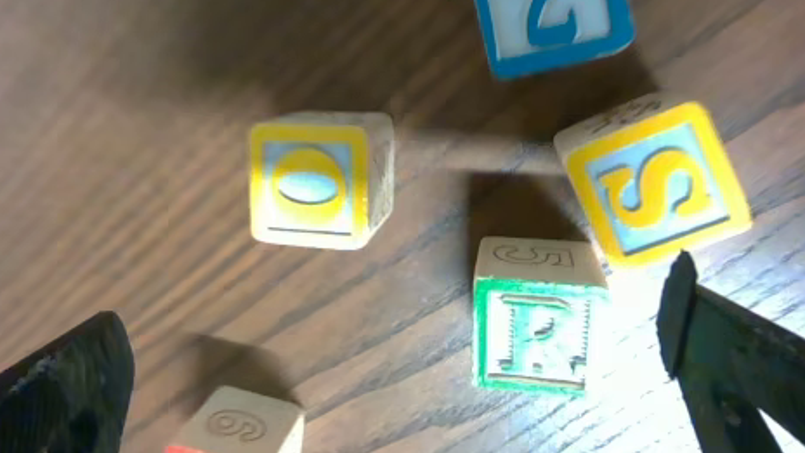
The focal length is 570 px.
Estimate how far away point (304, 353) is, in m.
0.176
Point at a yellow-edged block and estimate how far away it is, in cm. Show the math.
Pixel: (642, 155)
Edge pixels: (584, 208), (724, 151)
Size in pixels = sqrt((724 - 584)**2 + (208 - 151)**2) = 151 px
True size ~ 3.0 cm
Depth = focal length * true size / size in pixels = 570 * 3.0 / 151 = 11.3 cm
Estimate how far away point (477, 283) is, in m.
0.130
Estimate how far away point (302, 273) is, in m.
0.172
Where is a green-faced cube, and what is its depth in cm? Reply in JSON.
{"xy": [542, 295], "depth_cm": 12.6}
